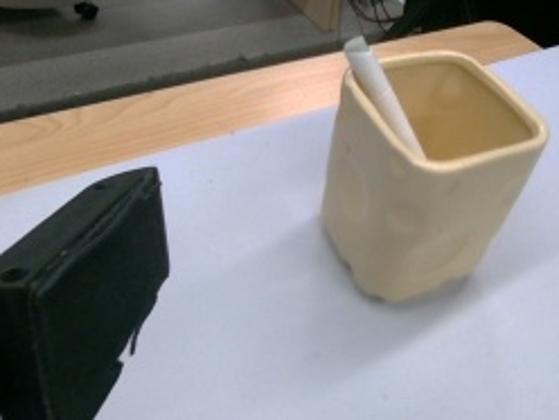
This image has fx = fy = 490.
After a quarter turn to the left, which edge would the white stick at pixel (x=382, y=95) be closer to, the bottom or top?
=> top
Where, right or left, would the white stick at pixel (x=382, y=95) be in a top-bottom flipped copy of the picture?
=> right
To tow the cream cup at pixel (x=429, y=184) toward the nearer side edge of the picture, do you pull it right?
=> yes
